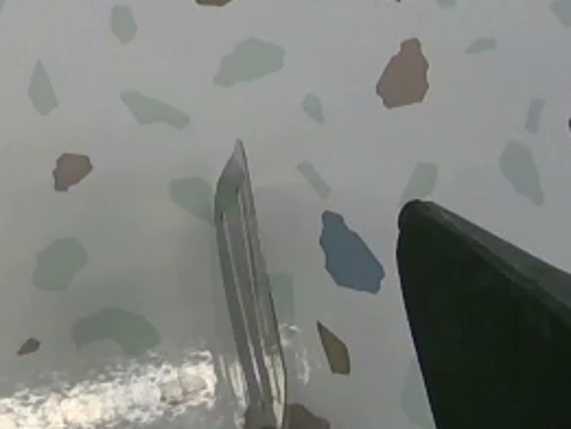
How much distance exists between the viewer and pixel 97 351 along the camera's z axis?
0.634ft

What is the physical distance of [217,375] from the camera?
0.646ft

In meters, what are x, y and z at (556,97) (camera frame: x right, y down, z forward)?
(0.071, -0.032, 0.240)

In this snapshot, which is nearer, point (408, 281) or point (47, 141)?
point (408, 281)

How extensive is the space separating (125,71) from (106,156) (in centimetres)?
2.4

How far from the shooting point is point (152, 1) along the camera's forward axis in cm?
22.6

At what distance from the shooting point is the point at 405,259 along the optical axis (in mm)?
154

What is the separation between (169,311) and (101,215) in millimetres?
28

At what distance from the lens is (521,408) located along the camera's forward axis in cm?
11.0

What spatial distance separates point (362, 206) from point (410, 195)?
0.042 feet

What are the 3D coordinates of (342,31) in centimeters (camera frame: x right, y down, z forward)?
(1.5, -5.0, 23.4)

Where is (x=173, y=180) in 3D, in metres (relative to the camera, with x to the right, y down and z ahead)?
(-0.028, -0.008, 0.210)

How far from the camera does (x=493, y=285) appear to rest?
117mm

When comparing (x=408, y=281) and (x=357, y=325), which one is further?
(x=357, y=325)

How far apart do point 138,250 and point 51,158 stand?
32 millimetres

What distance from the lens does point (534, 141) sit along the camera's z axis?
0.234 m

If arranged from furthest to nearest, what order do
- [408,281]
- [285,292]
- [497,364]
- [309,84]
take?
[309,84], [285,292], [408,281], [497,364]

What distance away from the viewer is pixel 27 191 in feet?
0.662

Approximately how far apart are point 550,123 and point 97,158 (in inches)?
4.67

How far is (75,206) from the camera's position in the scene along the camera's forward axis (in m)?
0.203

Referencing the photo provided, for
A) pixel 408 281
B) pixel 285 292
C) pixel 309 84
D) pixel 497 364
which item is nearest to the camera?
pixel 497 364

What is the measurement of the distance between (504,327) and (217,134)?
117 mm

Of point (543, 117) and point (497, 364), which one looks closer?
point (497, 364)
